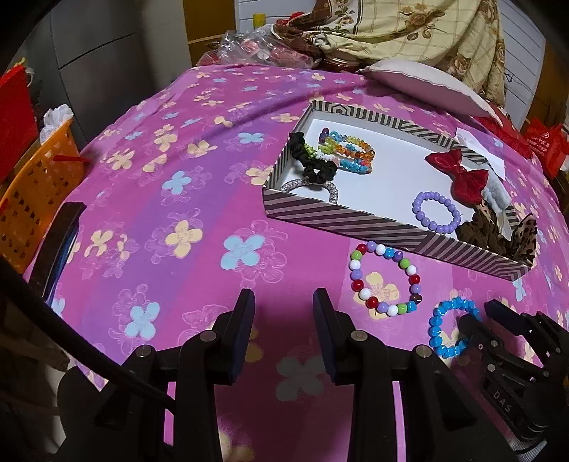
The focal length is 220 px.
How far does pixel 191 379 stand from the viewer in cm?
5.4

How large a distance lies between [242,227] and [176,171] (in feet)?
0.457

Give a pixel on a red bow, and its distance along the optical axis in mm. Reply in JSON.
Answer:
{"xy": [459, 174], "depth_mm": 233}

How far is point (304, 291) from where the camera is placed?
170 millimetres

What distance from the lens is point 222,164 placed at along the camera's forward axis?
10.19 inches

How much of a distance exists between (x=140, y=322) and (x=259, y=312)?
10.7cm

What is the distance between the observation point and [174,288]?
16.9 cm

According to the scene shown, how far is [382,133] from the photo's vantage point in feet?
0.993

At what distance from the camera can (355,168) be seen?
0.238 metres

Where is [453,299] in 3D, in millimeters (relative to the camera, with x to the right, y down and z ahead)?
(156, 56, 151)

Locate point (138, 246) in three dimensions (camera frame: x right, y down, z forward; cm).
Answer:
(-15.3, 0.8, 19.2)

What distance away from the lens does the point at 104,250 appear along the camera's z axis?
0.188 meters

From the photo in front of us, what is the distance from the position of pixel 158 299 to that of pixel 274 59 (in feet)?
2.960

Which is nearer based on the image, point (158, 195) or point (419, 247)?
point (419, 247)

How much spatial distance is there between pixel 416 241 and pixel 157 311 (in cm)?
23.4

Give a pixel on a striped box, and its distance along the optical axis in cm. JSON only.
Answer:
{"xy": [373, 227], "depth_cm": 17.4}

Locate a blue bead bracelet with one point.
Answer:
(452, 327)

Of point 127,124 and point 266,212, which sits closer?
point 266,212

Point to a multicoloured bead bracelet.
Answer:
[386,279]

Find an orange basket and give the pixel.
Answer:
(32, 199)

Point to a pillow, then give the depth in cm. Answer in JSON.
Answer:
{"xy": [423, 85], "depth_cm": 35.8}

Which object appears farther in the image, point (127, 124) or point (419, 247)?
point (127, 124)

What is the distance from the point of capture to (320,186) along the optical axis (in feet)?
0.753
